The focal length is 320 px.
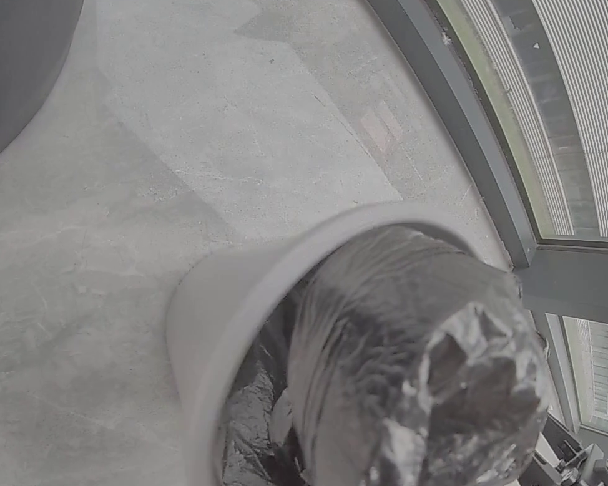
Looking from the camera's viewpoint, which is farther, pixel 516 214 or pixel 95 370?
pixel 516 214

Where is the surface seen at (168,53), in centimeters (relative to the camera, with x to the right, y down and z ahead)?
(-14.5, -20.0, 31.3)

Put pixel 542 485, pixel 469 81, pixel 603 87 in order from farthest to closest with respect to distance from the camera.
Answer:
pixel 469 81 > pixel 603 87 > pixel 542 485

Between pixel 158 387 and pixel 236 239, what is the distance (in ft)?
0.584

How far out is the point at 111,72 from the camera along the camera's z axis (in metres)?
0.286

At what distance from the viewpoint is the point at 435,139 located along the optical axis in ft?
1.719

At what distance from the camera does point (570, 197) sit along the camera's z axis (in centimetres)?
53.1

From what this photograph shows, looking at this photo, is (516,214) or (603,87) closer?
(603,87)

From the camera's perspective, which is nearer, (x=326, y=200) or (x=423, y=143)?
(x=326, y=200)

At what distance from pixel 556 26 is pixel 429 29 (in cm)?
19.4

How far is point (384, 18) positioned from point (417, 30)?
54 millimetres

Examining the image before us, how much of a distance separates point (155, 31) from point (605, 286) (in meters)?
0.824

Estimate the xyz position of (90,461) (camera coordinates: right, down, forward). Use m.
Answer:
(-0.234, 0.216, 0.263)

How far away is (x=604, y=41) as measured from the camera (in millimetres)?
306

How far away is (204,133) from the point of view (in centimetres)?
33.6

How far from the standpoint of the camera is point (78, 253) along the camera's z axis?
10.87 inches

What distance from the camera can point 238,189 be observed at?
1.167 feet

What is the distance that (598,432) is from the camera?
3.669 ft

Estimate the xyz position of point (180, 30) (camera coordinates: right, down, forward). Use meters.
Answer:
(-0.137, -0.230, 0.318)

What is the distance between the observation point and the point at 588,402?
103.7cm

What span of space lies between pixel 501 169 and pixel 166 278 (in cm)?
59.9

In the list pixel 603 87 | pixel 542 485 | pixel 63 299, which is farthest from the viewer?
pixel 603 87

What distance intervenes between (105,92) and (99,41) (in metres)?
0.057
